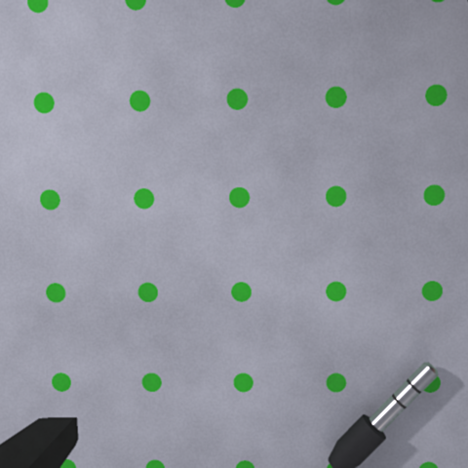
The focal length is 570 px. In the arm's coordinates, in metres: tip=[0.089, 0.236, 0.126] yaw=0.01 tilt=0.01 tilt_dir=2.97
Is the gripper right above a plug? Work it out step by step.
Plug: at (375, 424)
Going straight down, the gripper lands at: (322, 309)
Gap right in the picture ≈ 0.019 m
Gap up in the picture ≈ -0.039 m
Picture right, in the arm's axes = (cos(yaw), sin(yaw)) = (cos(0.01), sin(0.01)) = (1.000, 0.010)
Picture up, in the arm's axes = (-sin(yaw), cos(yaw)) = (-0.010, 1.000)
Move = gap right × picture right + gap up × picture up = 0.019 × (1.000, 0.010) + (-0.039) × (-0.010, 1.000) = (0.019, -0.039) m
Goal = tip + move = (0.089, 0.236) + (0.019, -0.039) = (0.108, 0.197) m
Length of the move = √(0.019² + (-0.039)²) = 0.043 m
Lined up (within 0.02 m)? 0.043 ≥ 0.02, so no
